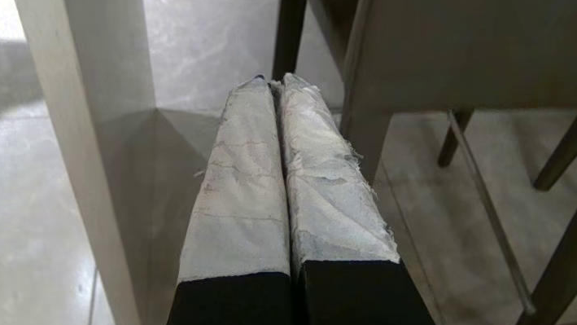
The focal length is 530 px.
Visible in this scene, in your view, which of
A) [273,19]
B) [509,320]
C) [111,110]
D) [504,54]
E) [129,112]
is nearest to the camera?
[504,54]

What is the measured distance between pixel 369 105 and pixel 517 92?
141 mm

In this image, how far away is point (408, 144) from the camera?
4.210ft

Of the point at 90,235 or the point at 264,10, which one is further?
the point at 264,10

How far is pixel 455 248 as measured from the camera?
1.096 meters

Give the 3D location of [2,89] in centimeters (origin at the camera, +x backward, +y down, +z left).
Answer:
(-127.1, -18.6, 73.3)

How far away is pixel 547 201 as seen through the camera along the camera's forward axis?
1.200m

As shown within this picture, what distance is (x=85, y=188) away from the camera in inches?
22.46

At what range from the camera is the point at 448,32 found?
45.6 centimetres

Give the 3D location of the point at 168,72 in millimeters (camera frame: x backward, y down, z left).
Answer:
(-1390, -245, 327)

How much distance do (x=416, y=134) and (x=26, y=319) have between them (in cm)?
92.6

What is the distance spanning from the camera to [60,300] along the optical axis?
0.917 m

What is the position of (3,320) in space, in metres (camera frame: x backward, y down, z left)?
(-0.880, 0.273, 0.491)

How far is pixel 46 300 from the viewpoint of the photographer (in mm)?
913

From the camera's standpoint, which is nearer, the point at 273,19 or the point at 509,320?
the point at 509,320

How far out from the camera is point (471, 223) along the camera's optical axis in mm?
1142

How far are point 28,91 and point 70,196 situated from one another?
0.387m

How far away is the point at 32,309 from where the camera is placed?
2.950 ft

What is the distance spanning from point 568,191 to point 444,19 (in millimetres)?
931

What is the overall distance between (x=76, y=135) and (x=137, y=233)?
1.124 ft

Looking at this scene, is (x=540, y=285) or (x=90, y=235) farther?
(x=540, y=285)

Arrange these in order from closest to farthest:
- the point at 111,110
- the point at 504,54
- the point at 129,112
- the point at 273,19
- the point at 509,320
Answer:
the point at 504,54 → the point at 111,110 → the point at 129,112 → the point at 509,320 → the point at 273,19

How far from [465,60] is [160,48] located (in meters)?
1.137
